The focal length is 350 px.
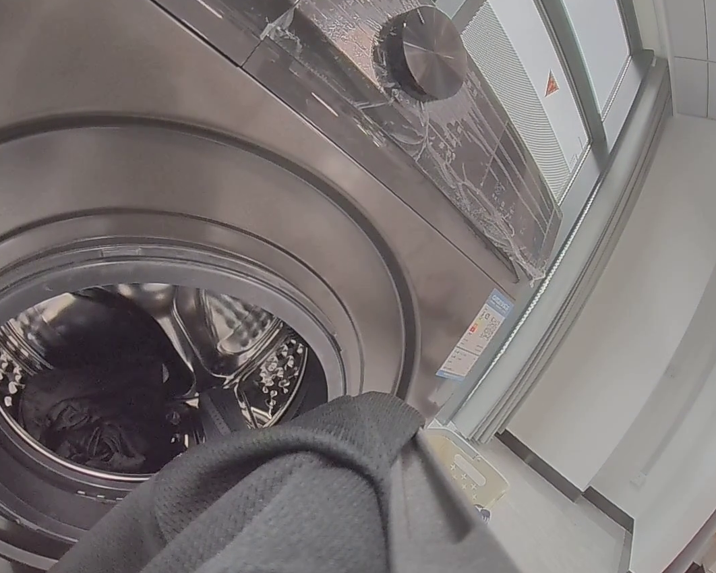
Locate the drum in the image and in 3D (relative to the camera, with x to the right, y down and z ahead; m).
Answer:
[113,373], at (-0.363, 0.140, 0.465)

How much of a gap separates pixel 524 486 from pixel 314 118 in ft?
7.771

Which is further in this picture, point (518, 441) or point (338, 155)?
point (518, 441)

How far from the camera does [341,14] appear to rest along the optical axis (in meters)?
0.147

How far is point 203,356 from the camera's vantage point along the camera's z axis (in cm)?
56.4

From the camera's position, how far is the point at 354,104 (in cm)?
17.9

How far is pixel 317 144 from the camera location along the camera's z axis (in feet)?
0.600

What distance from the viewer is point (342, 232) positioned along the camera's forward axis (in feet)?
0.770

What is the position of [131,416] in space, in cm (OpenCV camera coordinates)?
(-31.7, 19.2, 44.0)

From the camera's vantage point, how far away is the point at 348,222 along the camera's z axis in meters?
0.232

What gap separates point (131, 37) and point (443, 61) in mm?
171

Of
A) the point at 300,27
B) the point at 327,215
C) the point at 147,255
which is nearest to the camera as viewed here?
the point at 300,27

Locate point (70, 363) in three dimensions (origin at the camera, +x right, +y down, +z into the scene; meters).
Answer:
(-0.420, 0.128, 0.433)

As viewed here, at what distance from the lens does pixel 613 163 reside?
6.032ft

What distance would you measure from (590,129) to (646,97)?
0.603m

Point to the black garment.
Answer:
(290,520)

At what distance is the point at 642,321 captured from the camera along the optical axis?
6.133 ft

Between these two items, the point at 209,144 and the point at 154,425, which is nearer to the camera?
the point at 209,144

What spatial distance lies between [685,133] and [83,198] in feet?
10.732
